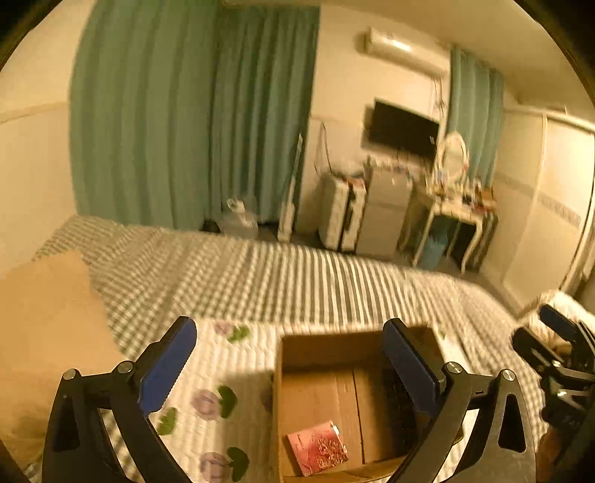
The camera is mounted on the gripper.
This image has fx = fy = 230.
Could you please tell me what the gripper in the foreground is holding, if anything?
The gripper doesn't appear to be holding anything between its fingers.
Calculate the distance from the spot at column 396, row 401 to the open cardboard box at column 334, row 337. A rough figure will do. Answer in a sentence.
The open cardboard box at column 334, row 337 lies at a distance from the spot at column 396, row 401 of about 0.17 m.
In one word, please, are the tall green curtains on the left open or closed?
Closed
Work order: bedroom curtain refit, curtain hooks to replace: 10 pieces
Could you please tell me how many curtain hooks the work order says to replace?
The work order says to replace 10 pieces.
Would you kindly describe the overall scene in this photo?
This is a bedroom seen from over a bed with a checked cover, on which a floral mat and a cardboard container are laid out. Green curtains hang along the back, and a wall-mounted screen, an air conditioner and a white dressing table with an oval mirror are on the far side. Dark gripper fingers with blue pads reach in from the bottom of the view.
